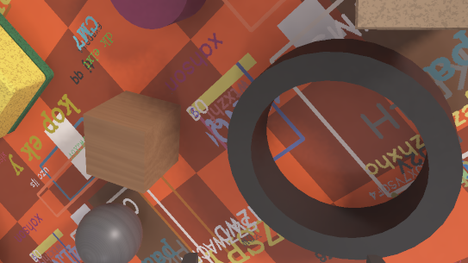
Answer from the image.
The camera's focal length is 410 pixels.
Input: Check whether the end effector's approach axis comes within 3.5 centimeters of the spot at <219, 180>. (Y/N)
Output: N.
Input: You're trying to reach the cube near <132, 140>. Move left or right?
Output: Left.
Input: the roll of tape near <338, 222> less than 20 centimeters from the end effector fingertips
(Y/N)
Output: Y.
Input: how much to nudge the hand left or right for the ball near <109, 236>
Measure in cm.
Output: Left: 8.9 centimeters.
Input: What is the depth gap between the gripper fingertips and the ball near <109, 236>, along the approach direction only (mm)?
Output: About 101 millimeters.
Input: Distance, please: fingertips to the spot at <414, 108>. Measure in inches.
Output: About 3.2 inches.
